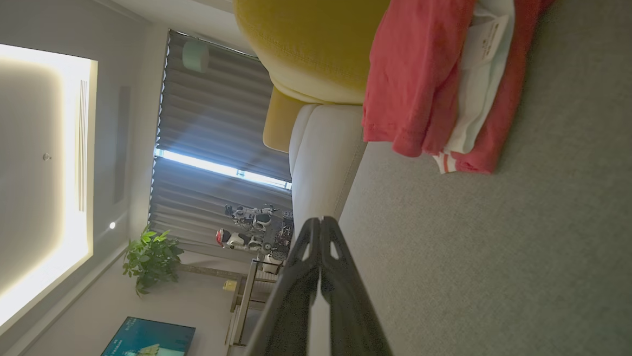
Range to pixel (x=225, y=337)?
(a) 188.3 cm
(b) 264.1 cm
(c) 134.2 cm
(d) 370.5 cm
(b)
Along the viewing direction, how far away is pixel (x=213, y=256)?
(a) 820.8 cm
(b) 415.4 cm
(b)
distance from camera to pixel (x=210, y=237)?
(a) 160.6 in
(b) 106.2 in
(a)
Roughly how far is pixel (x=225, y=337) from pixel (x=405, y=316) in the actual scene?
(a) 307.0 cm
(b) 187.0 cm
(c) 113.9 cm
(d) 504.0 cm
(a)
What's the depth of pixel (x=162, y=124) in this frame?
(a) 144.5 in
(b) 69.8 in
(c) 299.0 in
(a)
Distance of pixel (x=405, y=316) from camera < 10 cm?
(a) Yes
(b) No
(b)
